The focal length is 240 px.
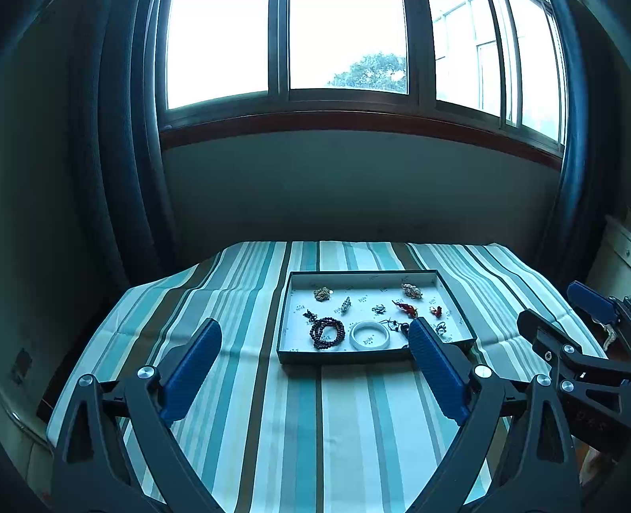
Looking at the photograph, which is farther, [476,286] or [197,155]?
[197,155]

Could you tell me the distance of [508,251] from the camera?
67.1 centimetres

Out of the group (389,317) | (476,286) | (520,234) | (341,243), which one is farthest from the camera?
(520,234)

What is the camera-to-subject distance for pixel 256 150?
2.604 feet

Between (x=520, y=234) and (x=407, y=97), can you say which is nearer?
(x=407, y=97)

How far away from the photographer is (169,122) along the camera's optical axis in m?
0.770

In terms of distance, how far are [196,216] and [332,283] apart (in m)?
0.694

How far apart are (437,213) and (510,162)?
0.464 meters

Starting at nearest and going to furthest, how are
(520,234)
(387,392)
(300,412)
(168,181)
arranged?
(300,412) → (387,392) → (168,181) → (520,234)

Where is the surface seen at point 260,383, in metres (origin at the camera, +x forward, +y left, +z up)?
(0.320, 0.082, -0.188)

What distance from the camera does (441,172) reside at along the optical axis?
32.43 inches

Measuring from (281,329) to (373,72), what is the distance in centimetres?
99.7

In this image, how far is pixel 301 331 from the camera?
1.345ft

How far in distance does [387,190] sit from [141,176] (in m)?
0.914

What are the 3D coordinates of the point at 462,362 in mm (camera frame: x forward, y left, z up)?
(75, -56, -41)

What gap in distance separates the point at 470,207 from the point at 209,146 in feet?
3.574

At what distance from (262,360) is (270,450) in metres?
0.152

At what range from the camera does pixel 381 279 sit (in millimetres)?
513

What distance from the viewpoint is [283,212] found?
0.913 metres

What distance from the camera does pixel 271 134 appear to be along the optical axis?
30.08 inches

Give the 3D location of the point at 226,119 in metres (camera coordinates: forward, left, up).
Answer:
(0.730, 0.317, 0.488)

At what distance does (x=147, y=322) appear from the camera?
407 millimetres
